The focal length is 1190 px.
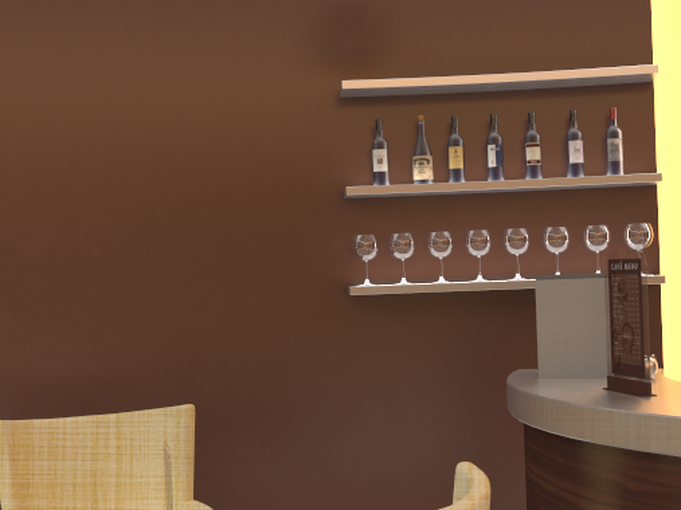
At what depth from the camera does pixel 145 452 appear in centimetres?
437

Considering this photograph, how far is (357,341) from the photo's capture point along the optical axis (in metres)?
5.26

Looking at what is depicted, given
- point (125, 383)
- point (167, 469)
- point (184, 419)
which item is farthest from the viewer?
point (125, 383)

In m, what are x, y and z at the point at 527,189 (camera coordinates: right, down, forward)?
(0.81, -0.28, 5.16)

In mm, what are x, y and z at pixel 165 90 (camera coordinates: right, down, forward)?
(-756, -712, 5170)

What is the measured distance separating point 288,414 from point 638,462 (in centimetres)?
235

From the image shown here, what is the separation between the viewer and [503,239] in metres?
5.11

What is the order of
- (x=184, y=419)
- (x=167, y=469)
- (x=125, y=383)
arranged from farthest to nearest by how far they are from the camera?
1. (x=125, y=383)
2. (x=184, y=419)
3. (x=167, y=469)

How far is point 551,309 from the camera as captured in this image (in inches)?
156

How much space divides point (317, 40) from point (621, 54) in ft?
4.33

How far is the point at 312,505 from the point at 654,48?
2791 mm

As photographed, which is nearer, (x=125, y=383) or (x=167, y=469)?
(x=167, y=469)

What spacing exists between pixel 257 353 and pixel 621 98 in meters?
1.93

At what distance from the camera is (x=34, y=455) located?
421cm

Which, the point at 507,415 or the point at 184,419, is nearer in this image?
the point at 184,419

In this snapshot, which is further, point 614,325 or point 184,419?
point 184,419

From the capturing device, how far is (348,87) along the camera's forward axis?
5.01m

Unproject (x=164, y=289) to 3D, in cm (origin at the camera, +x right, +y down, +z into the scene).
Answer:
(-76, 15, 516)

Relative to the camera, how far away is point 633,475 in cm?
313

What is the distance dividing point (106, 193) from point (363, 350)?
131 centimetres

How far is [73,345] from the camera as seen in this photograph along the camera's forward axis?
5066mm

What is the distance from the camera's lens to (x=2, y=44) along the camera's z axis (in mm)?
5013

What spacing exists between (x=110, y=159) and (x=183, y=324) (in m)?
0.78
